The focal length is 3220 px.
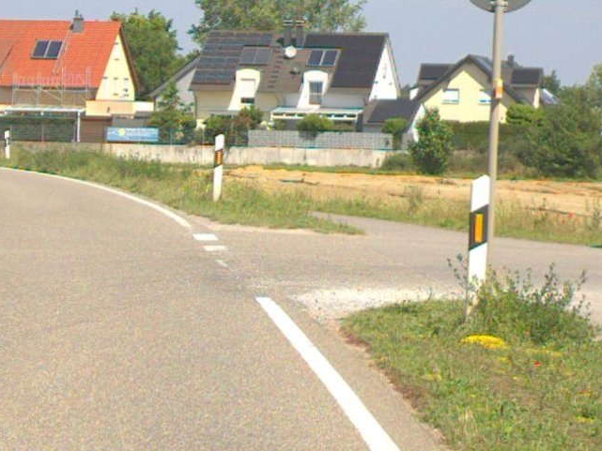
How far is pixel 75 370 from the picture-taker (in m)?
18.2

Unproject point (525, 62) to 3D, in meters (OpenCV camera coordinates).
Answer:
(1.52, -1.10, 21.82)

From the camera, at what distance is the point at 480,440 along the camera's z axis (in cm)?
1459

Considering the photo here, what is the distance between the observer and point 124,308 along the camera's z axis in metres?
23.9

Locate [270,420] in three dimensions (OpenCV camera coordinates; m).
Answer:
(-0.15, 0.94, 15.53)

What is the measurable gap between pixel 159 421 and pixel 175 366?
3217 mm

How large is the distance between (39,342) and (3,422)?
482 cm

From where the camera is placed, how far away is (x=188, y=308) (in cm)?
2392

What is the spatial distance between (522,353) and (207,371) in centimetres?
253

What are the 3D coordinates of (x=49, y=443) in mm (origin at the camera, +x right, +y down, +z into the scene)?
(-1121, 970, 14342)

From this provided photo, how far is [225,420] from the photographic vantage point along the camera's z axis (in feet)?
50.8

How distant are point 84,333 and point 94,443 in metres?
6.68

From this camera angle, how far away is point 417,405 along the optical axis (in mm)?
16383

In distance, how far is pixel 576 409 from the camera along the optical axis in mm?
16704

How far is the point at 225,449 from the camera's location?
1430cm

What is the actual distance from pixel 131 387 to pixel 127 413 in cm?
137

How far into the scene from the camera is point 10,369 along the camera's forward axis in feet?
60.0
